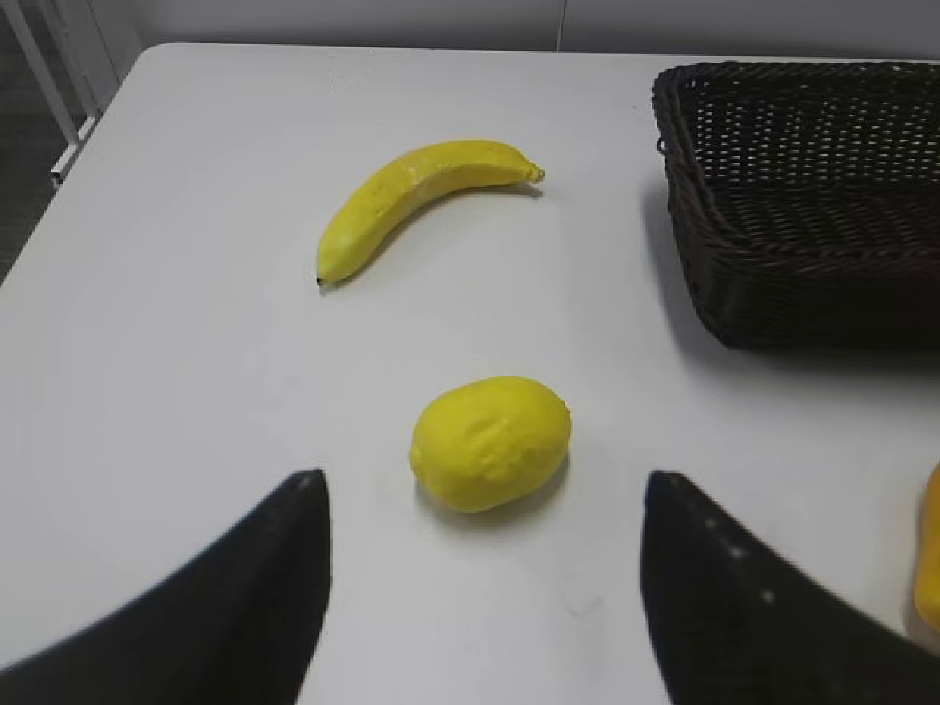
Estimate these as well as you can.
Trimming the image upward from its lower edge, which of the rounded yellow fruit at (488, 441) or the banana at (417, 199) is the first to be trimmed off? the rounded yellow fruit
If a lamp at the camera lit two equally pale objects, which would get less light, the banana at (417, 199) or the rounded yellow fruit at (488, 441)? the banana
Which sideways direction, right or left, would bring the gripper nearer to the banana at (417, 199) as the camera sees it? left
